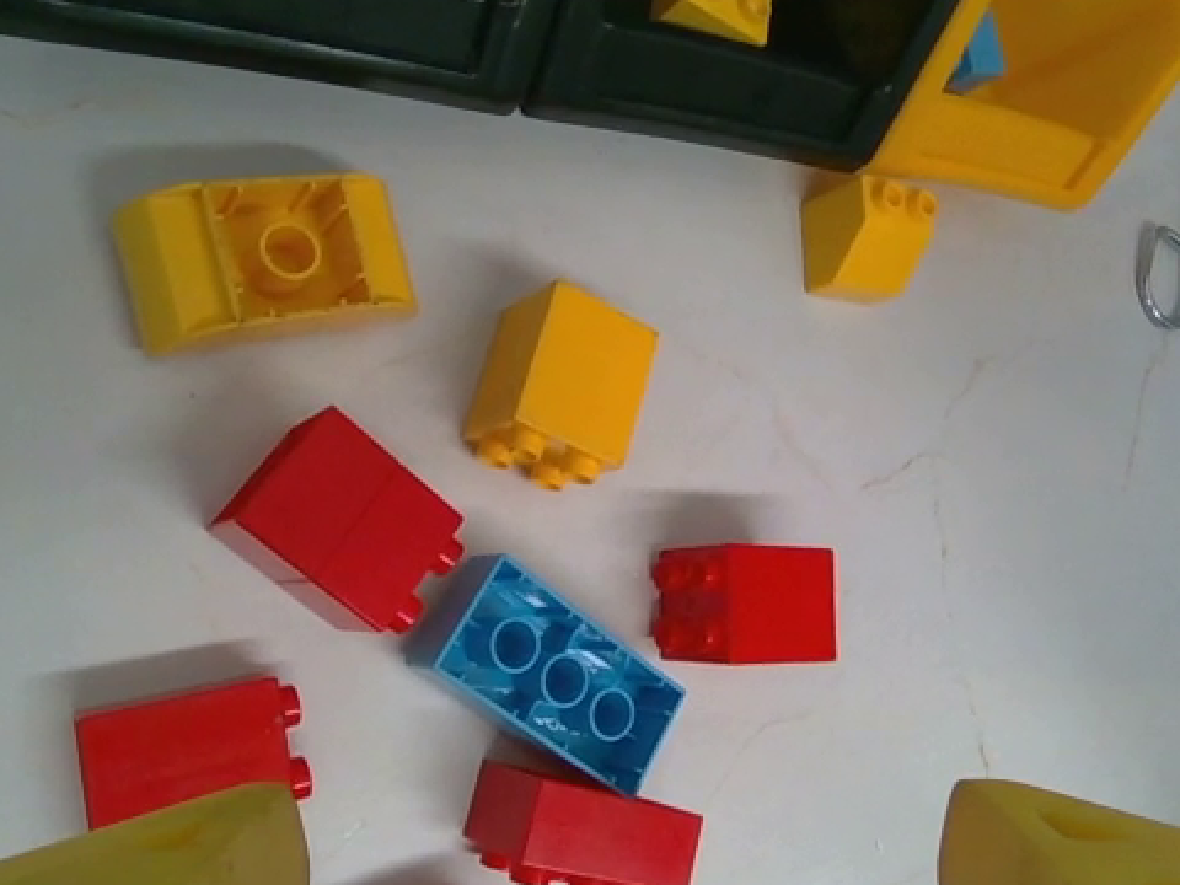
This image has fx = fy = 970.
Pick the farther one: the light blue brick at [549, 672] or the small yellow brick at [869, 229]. the small yellow brick
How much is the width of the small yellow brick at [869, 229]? 4.1cm
